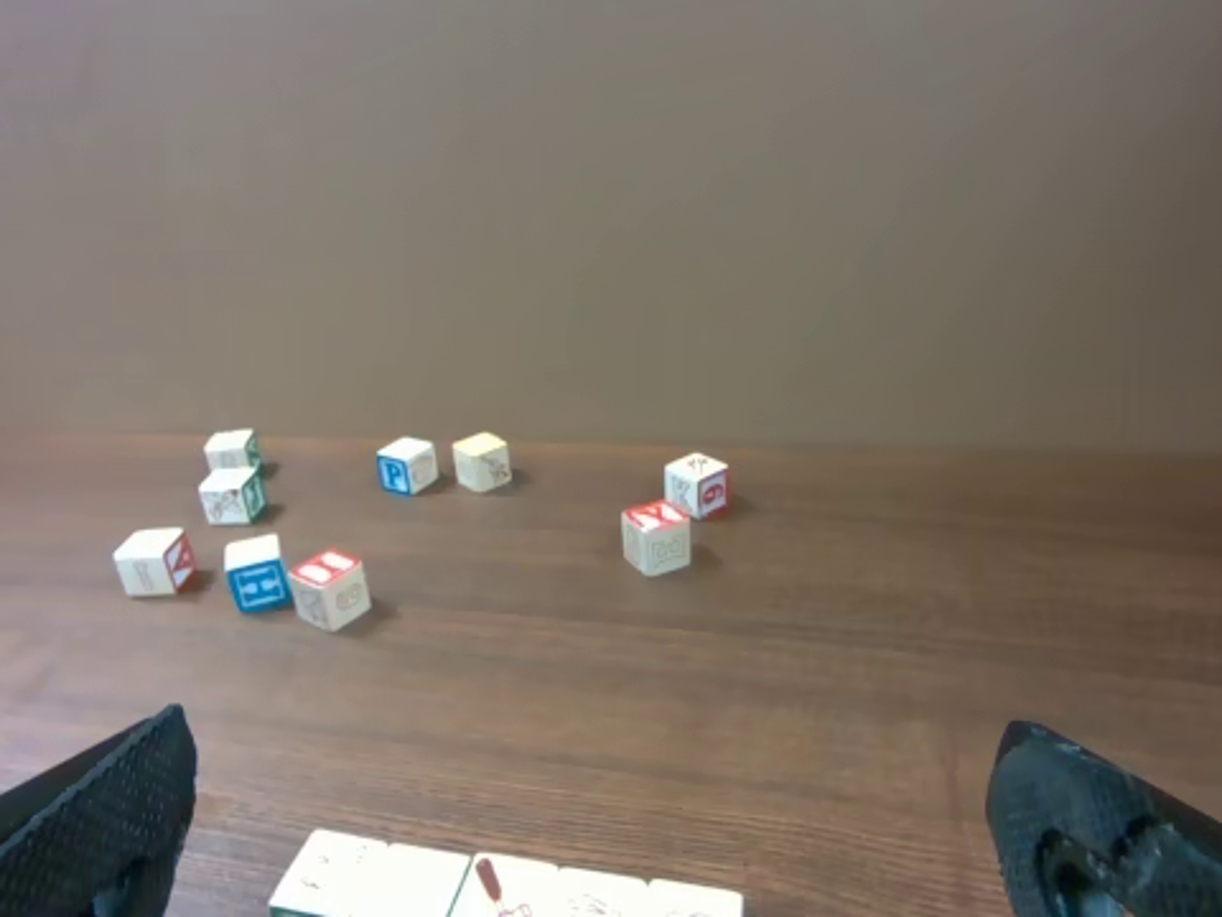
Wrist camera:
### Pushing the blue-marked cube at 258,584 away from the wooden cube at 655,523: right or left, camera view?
left

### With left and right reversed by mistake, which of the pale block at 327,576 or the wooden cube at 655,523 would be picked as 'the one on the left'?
the wooden cube

